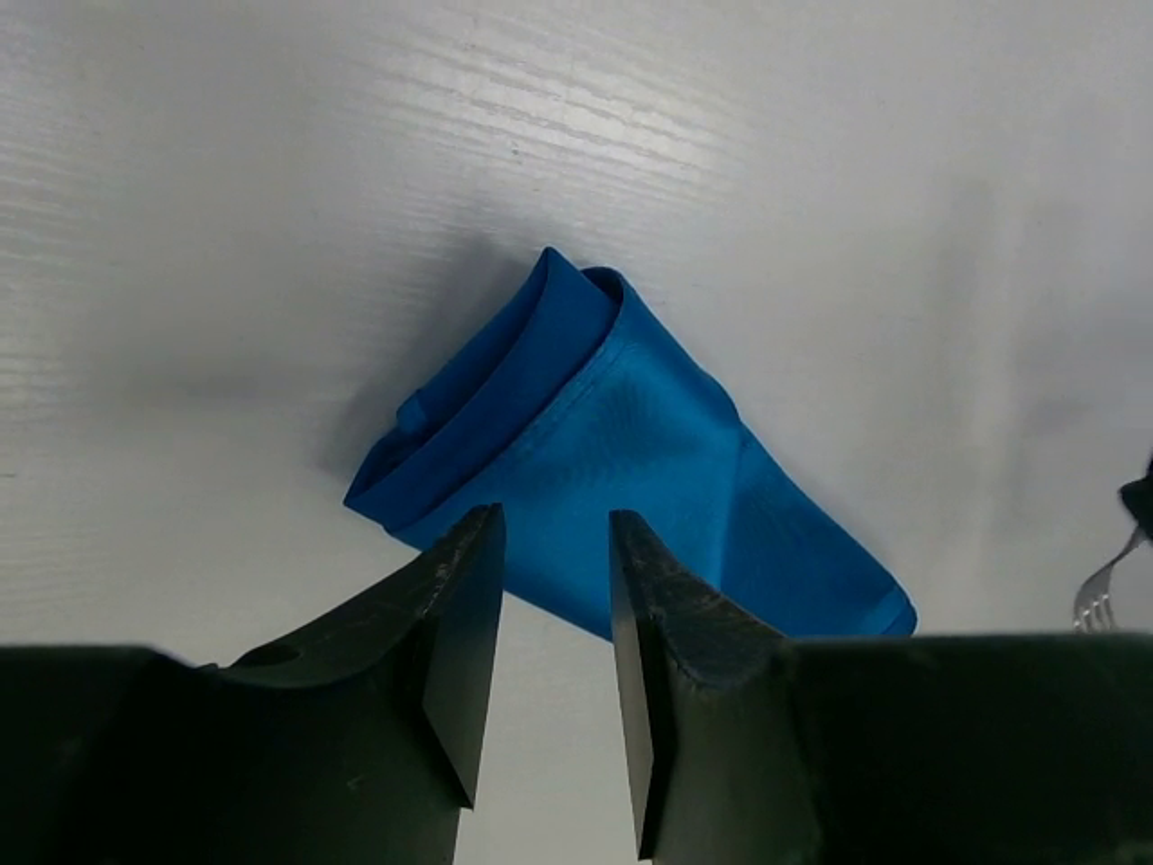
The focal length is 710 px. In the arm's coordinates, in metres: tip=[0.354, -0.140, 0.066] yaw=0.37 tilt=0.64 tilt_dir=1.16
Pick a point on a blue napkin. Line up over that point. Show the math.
Blue napkin: pixel (573, 413)
Going straight down, the gripper lands at: (505, 466)
Offset right in the image ≈ 0.017 m
Offset up in the image ≈ 0.011 m
Image right, in the arm's axes = (cos(yaw), sin(yaw)) = (cos(0.37), sin(0.37)) = (0.932, 0.362)
Image up, in the arm's axes = (-sin(yaw), cos(yaw)) = (-0.362, 0.932)
Move = offset right × image right + offset up × image up = 0.017 × (0.932, 0.362) + 0.011 × (-0.362, 0.932) = (0.012, 0.016) m
New position = tip + move = (0.354, -0.140) + (0.012, 0.016) = (0.366, -0.124) m
Length of the move = √(0.012² + 0.016²) = 0.02000 m
Already lined up (within 0.02 m)? 0.02000 ≥ 0.02, so no
